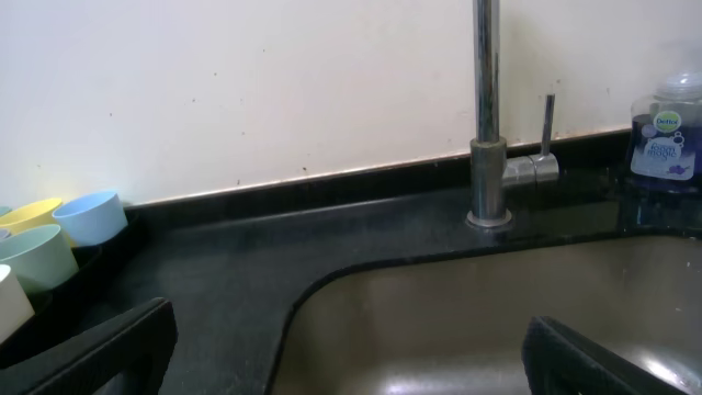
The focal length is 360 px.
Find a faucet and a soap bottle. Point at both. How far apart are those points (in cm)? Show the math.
Faucet: at (498, 173), depth ≈ 37.1 cm
Soap bottle: at (664, 157), depth ≈ 38.2 cm
Difference across the image ≈ 18.4 cm
Depth difference = 38.2 - 37.1 = 1.1 cm
Total distance = sqrt(difference across the image^2 + depth difference^2) = sqrt(18.4^2 + 1.1^2) = 18.4 cm
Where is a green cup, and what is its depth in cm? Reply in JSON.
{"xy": [35, 251], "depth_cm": 38.1}
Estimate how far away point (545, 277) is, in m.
0.342
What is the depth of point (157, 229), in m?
0.533
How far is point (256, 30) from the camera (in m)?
0.427
